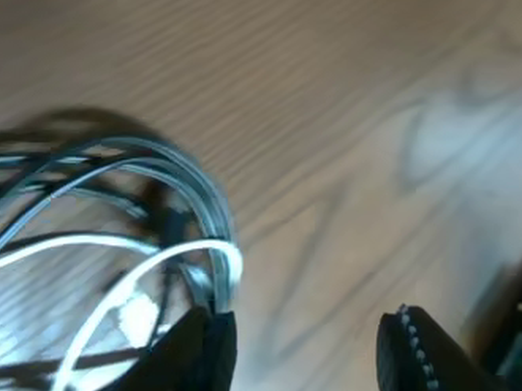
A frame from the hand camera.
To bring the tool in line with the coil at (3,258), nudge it left.
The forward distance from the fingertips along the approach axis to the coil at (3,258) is 2.9 inches.
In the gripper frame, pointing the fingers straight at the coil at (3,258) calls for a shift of 4.1 inches left and 1.5 inches down.
